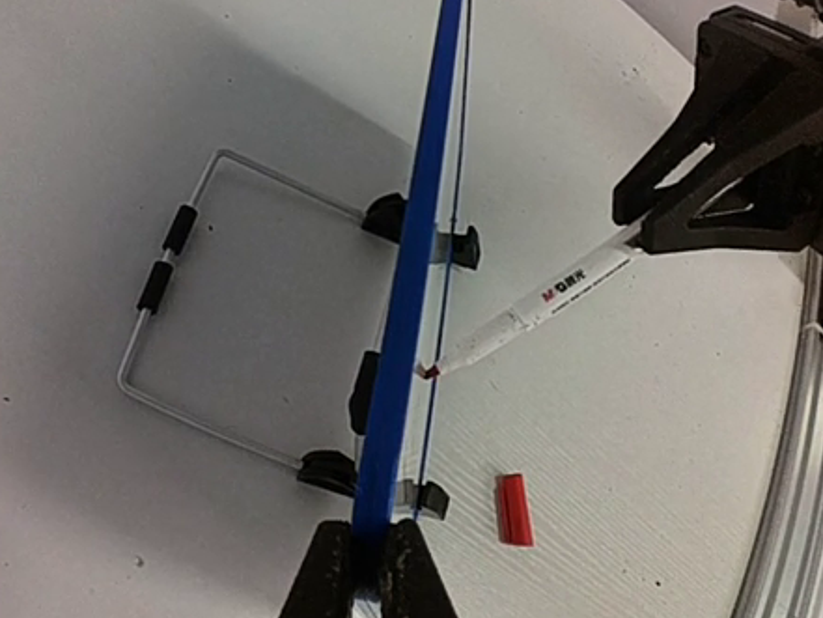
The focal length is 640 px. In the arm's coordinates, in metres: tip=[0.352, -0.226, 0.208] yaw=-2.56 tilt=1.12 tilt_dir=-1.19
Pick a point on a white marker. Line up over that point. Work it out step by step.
White marker: pixel (540, 305)
Where the gripper would land: (207, 584)
Error right in the picture ≈ 0.071 m
Error up in the picture ≈ 0.077 m
Picture right, in the arm's axes = (cos(yaw), sin(yaw)) = (cos(-2.56), sin(-2.56)) = (-0.836, -0.549)
Picture up, in the arm's axes = (-sin(yaw), cos(yaw)) = (0.549, -0.836)
Move = error right × picture right + error up × picture up = 0.071 × (-0.836, -0.549) + 0.077 × (0.549, -0.836) = (-0.017, -0.103) m
Target = tip + move = (0.352, -0.226) + (-0.017, -0.103) = (0.335, -0.329) m
Distance to move = √((-0.017)² + (-0.103)²) = 0.104 m
Lined up to begin with (within 0.02 m)? 0.104 ≥ 0.02, so no
